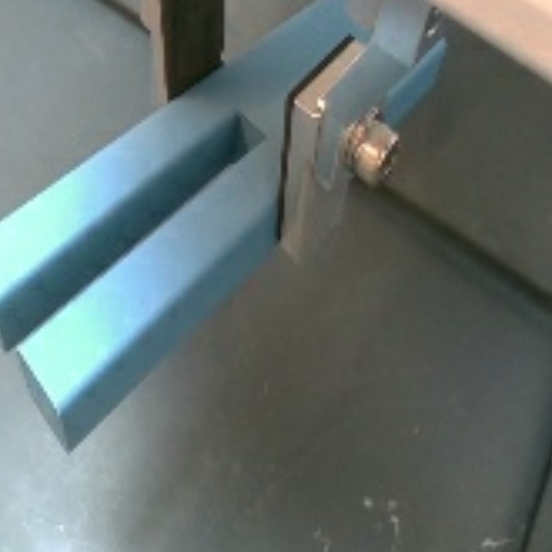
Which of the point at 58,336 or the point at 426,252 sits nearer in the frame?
the point at 58,336

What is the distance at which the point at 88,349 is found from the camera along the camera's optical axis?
102mm

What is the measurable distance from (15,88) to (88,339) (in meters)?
0.221

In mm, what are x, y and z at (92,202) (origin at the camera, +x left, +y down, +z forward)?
(43, -13, 119)

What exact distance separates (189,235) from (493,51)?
178 mm

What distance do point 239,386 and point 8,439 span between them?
90mm

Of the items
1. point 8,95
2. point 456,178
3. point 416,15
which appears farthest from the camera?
point 8,95

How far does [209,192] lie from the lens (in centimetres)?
12.7

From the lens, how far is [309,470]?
19.8 centimetres

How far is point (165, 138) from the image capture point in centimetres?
13.3

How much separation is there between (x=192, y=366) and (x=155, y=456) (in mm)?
32

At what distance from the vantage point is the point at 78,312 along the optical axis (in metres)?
0.106

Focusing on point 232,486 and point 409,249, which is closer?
point 232,486

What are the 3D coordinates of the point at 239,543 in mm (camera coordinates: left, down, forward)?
(13, 70, 183)

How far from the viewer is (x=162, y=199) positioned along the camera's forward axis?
132 millimetres

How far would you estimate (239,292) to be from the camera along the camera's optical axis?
23.1 centimetres

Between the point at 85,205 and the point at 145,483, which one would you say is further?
the point at 145,483

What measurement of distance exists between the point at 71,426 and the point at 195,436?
101mm

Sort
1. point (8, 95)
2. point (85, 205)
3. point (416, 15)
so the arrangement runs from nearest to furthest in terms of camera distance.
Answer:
point (416, 15) → point (85, 205) → point (8, 95)

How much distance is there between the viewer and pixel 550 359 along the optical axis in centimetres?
23.4

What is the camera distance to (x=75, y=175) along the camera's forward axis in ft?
0.401

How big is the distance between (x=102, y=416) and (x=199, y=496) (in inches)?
3.50

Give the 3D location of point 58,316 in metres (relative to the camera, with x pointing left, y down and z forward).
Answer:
(0.045, 0.006, 0.105)
